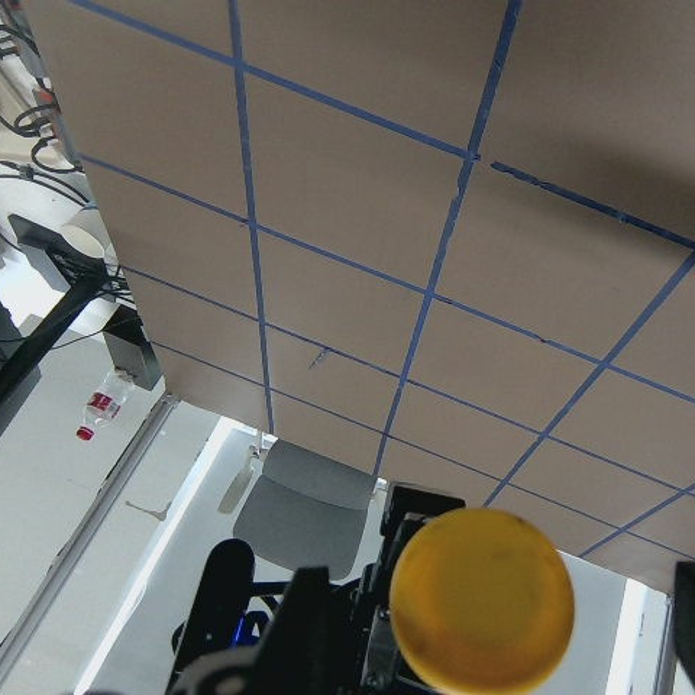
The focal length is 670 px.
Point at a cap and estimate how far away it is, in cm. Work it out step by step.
Location: (482, 598)
Edge pixels: (388, 601), (575, 601)
Size in the image = 575 - 388 = 187 px
True size ≈ 4.1 cm
Distance from the camera = focal length × true size / size in the image = 670 × 4.1 / 187 = 14.7 cm
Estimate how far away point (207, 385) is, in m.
1.348
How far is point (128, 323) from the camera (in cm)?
136.9
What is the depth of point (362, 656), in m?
0.265
